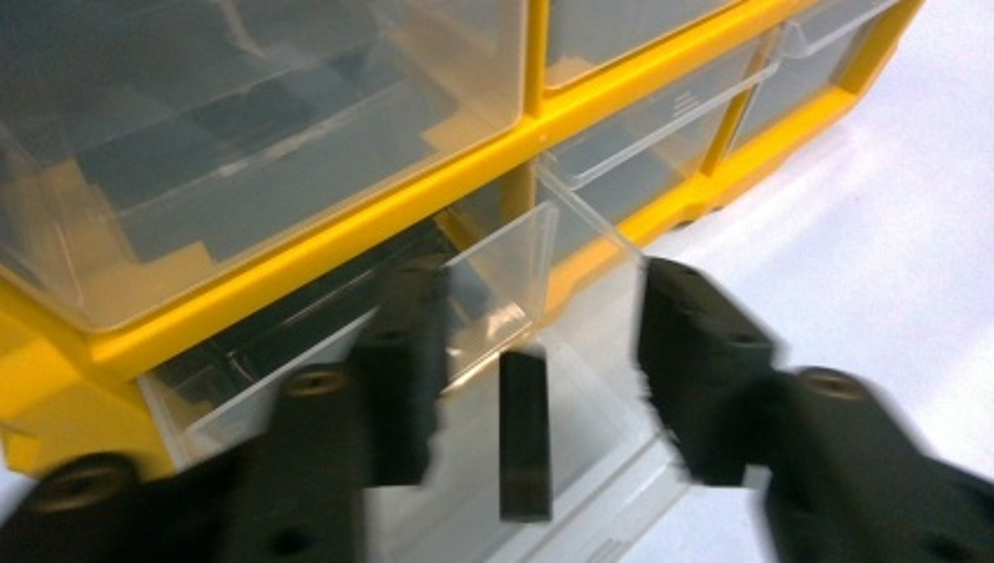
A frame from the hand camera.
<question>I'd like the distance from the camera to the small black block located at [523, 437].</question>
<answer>I'd say 17.5 cm.</answer>
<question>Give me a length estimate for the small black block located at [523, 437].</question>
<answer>Approximately 6.1 cm.</answer>
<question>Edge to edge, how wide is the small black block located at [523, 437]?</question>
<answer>1.7 cm or so.</answer>
